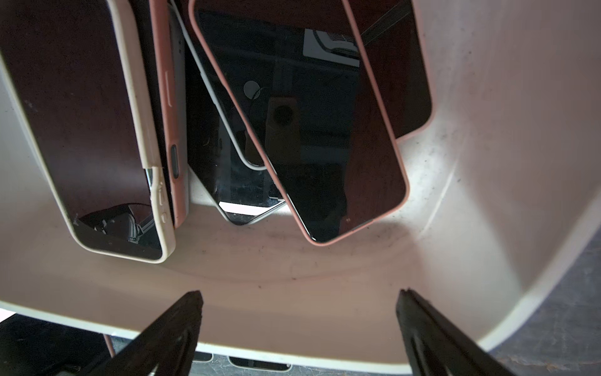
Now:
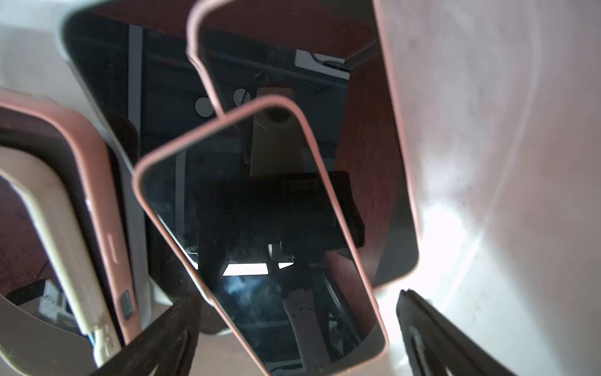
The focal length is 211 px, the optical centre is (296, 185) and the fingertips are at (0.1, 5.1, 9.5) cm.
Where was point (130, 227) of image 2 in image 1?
[176, 80]
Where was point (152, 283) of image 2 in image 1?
[190, 173]
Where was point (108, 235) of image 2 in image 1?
[165, 73]
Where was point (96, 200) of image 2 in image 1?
[158, 33]
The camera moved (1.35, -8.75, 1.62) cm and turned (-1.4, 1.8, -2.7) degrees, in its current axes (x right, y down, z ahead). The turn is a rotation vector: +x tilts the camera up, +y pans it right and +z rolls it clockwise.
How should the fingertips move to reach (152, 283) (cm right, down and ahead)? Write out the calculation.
Match in image 1: (190, 173)
Lens distortion: small
With the camera's turn undone = (190, 173) rotated by (1.4, -1.8, 2.7) degrees = (182, 162)
Parallax in y = 162 - 283 = -121 px
Pixels from centre = 162 - 185 = -23 px
Depth = (focal length * move down - pixels from centre * move ahead) / parallax = (211 * (-8.75) - (-23) * 1.62) / (-121) = (-1846.25 - (-37.26)) / (-121) = -1808.99 / (-121) = 15.0 cm
Right of the camera ≈ -10.3 cm
Down from the camera ≈ 6.5 cm
From the fingertips = (right, down, depth) - fingertips = (-10.3, 6.5, 15.0) - (0.1, 5.1, 9.5) = (-10.4, 1.4, 5.5) cm
Is that point where the fingertips would close? no
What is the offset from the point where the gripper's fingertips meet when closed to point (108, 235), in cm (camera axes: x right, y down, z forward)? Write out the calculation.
Match in image 1: (165, 73)
Lens distortion: small
With the camera's turn undone = (165, 73) rotated by (1.4, -1.8, 2.7) degrees = (159, 57)
Parallax in y = 57 - 235 = -178 px
Pixels from centre = 57 - 185 = -128 px
Depth = (focal length * move down - pixels from centre * move ahead) / parallax = (211 * (-8.75) - (-128) * 1.62) / (-178) = (-1846.25 - (-207.36)) / (-178) = -1638.89 / (-178) = 9.2 cm
Right of the camera ≈ -8.3 cm
Down from the camera ≈ 2.0 cm
From the fingertips = (right, down, depth) - fingertips = (-8.3, 2.0, 9.2) - (0.1, 5.1, 9.5) = (-8.4, -3.1, -0.3) cm
Is that point where the fingertips would close? no
